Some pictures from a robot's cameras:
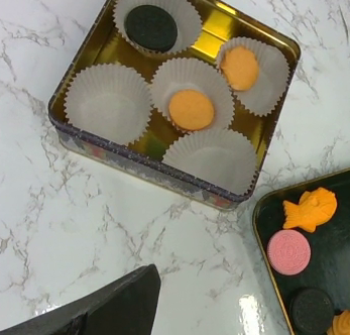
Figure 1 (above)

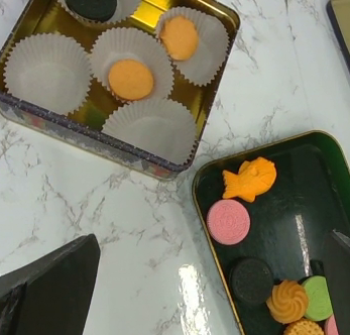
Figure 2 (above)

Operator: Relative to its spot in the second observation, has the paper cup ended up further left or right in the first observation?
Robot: right
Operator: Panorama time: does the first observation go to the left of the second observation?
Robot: yes
